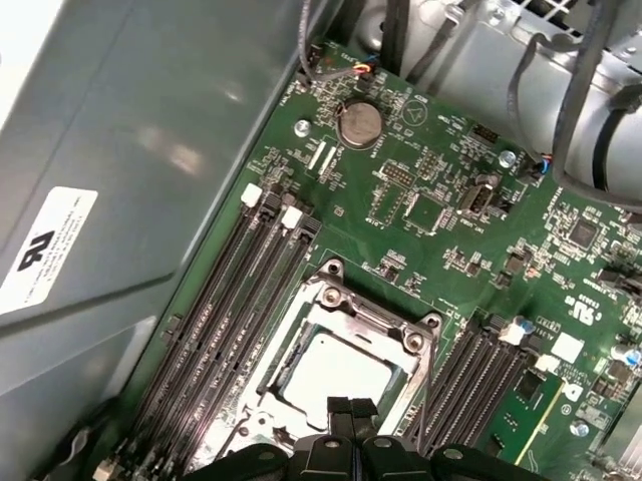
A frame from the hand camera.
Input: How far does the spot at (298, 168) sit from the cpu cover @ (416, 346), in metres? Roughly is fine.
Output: I'd say 0.10 metres.
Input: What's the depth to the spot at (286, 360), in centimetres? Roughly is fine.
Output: Maybe 20 centimetres.
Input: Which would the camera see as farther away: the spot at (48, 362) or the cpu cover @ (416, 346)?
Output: I'd go with the cpu cover @ (416, 346).
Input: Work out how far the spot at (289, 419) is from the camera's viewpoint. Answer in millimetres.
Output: Approximately 191 millimetres.
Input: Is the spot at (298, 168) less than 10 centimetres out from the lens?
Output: No.
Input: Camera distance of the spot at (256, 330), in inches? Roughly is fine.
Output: Depth: 8 inches.
